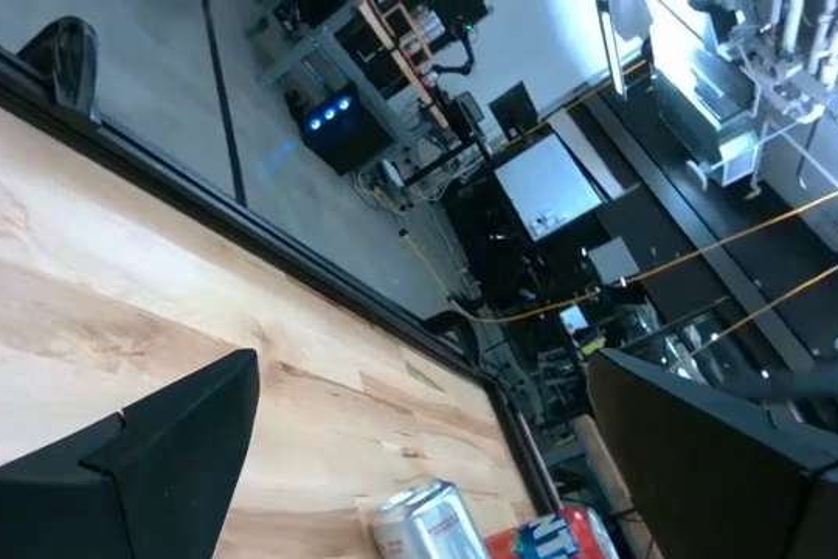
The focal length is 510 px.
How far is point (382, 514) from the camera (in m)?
0.35
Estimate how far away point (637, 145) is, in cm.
369.9
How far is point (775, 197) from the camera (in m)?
3.39
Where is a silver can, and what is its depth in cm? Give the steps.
Position in the image: (424, 528)
Edge pixels: (374, 519), (470, 519)
Apparent span = 470 - 374 = 96 px
Physical span ~ 6.7 cm
Distance = focal length * physical span / apparent span = 510 * 6.7 / 96 = 35.6 cm
